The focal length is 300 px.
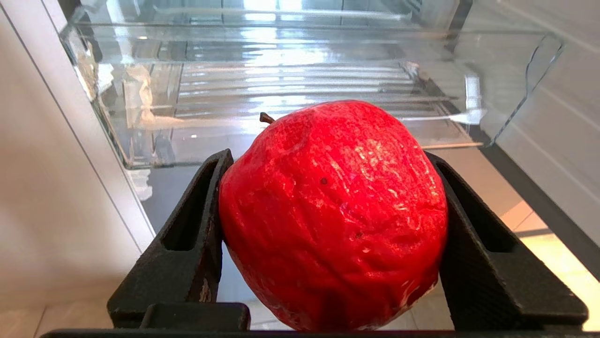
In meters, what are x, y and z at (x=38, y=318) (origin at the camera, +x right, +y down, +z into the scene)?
(-0.859, 0.493, 0.993)

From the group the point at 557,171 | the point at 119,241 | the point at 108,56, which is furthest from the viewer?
the point at 119,241

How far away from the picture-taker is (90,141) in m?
0.595

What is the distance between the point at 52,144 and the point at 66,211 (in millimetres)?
217

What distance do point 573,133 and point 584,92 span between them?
0.145 ft

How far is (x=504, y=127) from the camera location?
0.417 metres

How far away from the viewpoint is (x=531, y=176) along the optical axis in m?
0.385

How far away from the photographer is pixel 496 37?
41.2cm

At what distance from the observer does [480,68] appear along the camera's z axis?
443 mm

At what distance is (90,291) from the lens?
1.016 metres

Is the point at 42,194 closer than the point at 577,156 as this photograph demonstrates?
No

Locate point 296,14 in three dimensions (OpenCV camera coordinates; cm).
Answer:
(-0.6, -27.9, 55.4)

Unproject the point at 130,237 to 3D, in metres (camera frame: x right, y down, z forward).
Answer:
(-0.470, 0.193, 0.836)

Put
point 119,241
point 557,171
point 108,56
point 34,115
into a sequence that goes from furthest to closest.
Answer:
point 119,241, point 34,115, point 557,171, point 108,56

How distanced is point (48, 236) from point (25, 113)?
1.314 ft

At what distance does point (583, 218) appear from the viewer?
0.330 meters

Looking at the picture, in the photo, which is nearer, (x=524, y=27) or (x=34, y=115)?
(x=524, y=27)

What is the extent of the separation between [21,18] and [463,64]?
2.143 feet

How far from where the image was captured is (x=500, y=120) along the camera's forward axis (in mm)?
422

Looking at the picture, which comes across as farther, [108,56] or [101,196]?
[101,196]

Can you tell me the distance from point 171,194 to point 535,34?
2.038 ft

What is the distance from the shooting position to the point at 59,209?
0.708 metres
